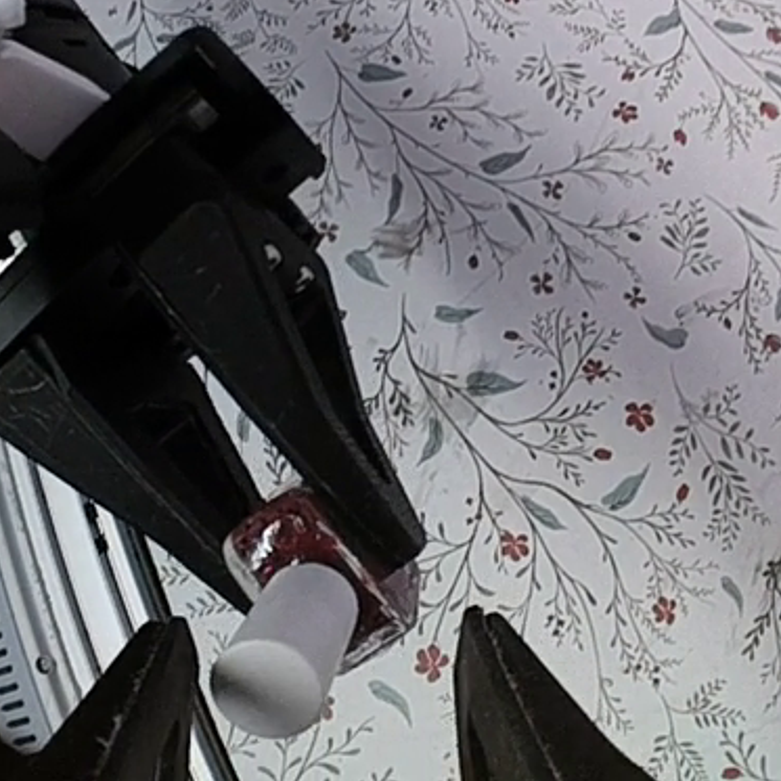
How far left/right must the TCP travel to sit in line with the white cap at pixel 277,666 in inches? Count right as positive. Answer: -0.2
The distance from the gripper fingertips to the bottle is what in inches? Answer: 0.2
